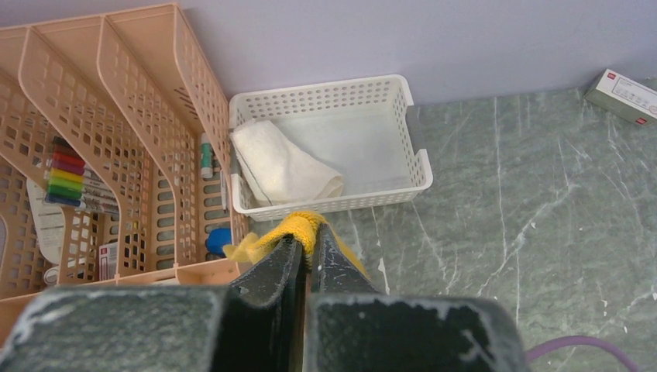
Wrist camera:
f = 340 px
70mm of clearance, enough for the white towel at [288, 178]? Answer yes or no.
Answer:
no
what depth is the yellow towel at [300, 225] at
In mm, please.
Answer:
Estimated at 128mm.
